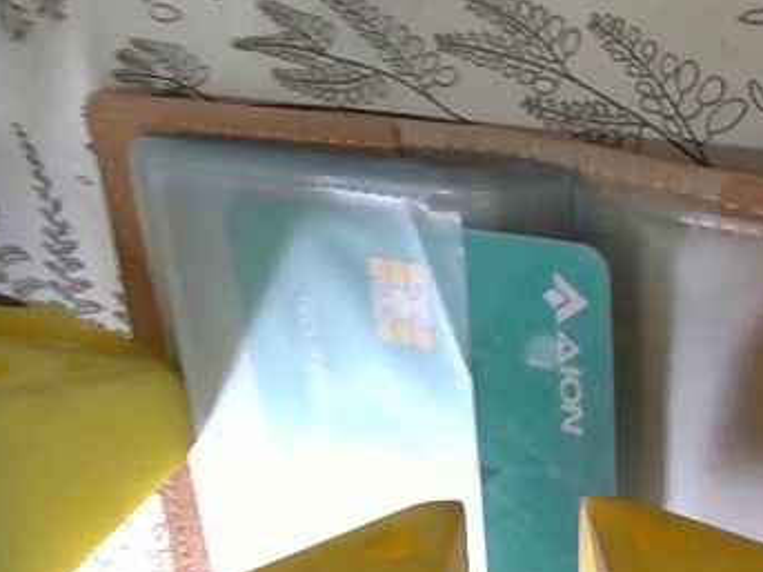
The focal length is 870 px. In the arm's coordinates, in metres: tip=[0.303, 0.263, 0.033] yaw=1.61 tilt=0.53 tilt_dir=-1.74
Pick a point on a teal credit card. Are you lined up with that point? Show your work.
Teal credit card: at (541, 343)
Spot straight below the gripper: (562, 495)
Error right in the image ~ -0.002 m
Error up in the image ~ 0.019 m
Image right, in the arm's axes = (cos(yaw), sin(yaw)) = (cos(1.61), sin(1.61)) = (-0.039, 0.999)
Image up, in the arm's axes = (-sin(yaw), cos(yaw)) = (-0.999, -0.039)
Move = error right * image right + error up * image up = -0.002 * (-0.039, 0.999) + 0.019 * (-0.999, -0.039) = (-0.019, -0.003) m
Target = tip + move = (0.303, 0.263) + (-0.019, -0.003) = (0.284, 0.260) m
Distance to move = sqrt((-0.019)**2 + (-0.003)**2) = 0.019 m
Lined up (within 0.02 m)? 0.019 < 0.02, so yes
